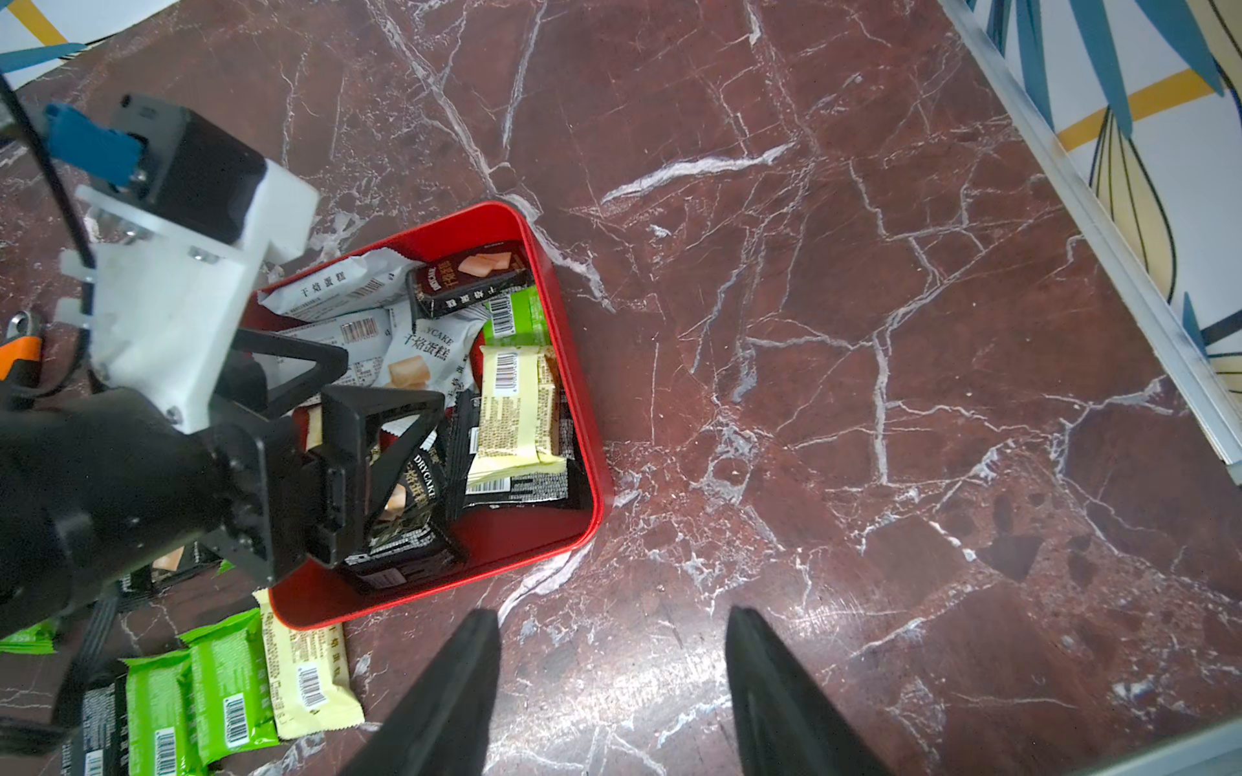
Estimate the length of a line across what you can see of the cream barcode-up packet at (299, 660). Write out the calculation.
Physical size: about 4.7 cm
Endpoints: (267, 666), (344, 653)
Size in pixels = sqrt((344 - 267)^2 + (666 - 653)^2) = 78 px
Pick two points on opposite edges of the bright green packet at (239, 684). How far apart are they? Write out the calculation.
Physical size: about 4.7 cm
Endpoints: (192, 692), (267, 680)
Size in pixels = sqrt((267 - 192)^2 + (692 - 680)^2) = 76 px
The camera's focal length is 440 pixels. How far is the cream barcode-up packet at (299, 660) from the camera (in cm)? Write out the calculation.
Distance from the camera = focal length * physical size / size in pixels = 440 * 4.7 / 78 = 26.5 cm
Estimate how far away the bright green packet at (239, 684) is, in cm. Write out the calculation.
Distance from the camera = focal length * physical size / size in pixels = 440 * 4.7 / 76 = 27.2 cm
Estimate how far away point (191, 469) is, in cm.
14.9
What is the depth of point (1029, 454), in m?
0.248
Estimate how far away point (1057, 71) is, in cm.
29.9
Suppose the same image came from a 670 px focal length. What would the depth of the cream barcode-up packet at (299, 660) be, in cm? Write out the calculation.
Distance from the camera = focal length * physical size / size in pixels = 670 * 4.7 / 78 = 40.4 cm
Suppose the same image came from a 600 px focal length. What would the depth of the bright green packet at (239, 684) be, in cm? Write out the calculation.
Distance from the camera = focal length * physical size / size in pixels = 600 * 4.7 / 76 = 37.1 cm
